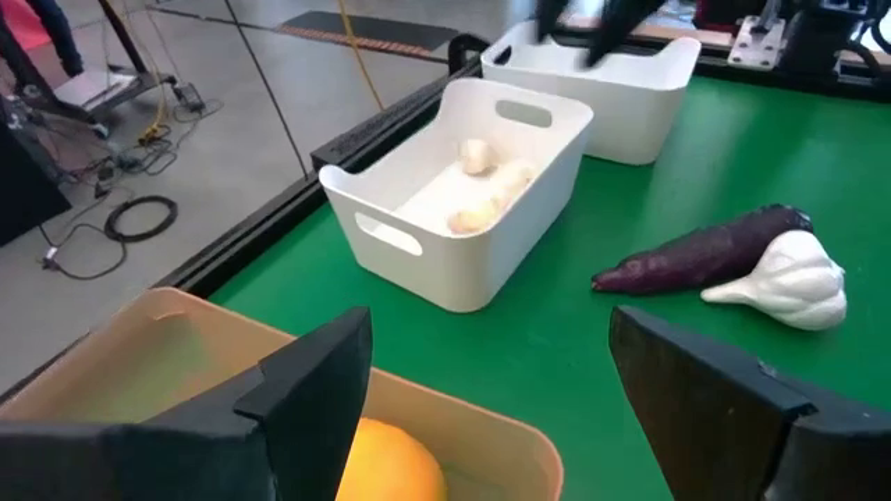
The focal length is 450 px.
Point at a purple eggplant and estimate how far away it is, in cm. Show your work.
Position in the image: (710, 256)
Edges: (602, 291), (810, 222)
Size in the image = sqrt((810 - 602)^2 + (291 - 222)^2) = 219 px
Real size: about 15.2 cm
Depth = focal length * real size / size in the image = 450 * 15.2 / 219 = 31.2 cm
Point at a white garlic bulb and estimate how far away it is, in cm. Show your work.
Position in the image: (794, 285)
Edges: (770, 315), (795, 231)
Size in the image = sqrt((795 - 770)^2 + (315 - 231)^2) = 88 px
Real size: about 5.6 cm
Depth = focal length * real size / size in the image = 450 * 5.6 / 88 = 28.6 cm
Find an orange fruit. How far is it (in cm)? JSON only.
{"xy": [391, 473], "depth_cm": 20.1}
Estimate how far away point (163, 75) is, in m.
2.692
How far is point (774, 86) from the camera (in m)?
0.536
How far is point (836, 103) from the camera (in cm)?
50.2
